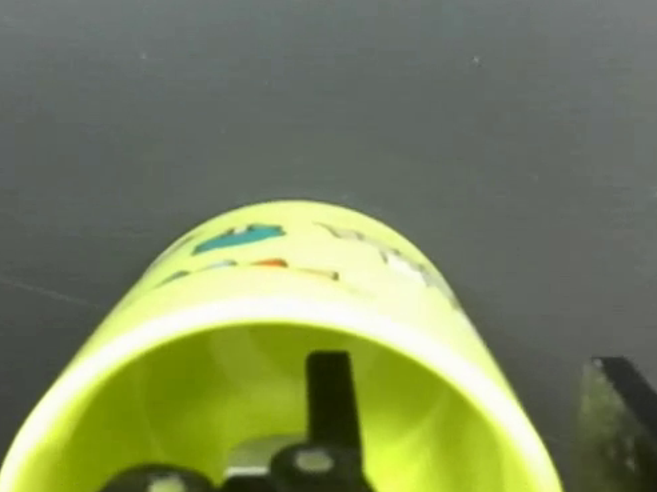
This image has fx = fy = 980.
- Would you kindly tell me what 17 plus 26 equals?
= 43
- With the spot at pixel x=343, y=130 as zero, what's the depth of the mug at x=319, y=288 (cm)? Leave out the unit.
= -8.3
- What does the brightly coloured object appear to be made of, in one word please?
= Plastic
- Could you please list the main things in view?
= A yellow-green cup, black gripper fingers, a dark grey surface
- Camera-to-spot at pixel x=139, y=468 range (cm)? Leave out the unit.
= 11.9
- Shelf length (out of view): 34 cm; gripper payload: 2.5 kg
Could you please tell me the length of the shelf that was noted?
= 34 cm
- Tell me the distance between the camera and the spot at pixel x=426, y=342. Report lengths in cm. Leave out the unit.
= 13.1
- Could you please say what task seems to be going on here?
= Gripping or picking up a cup
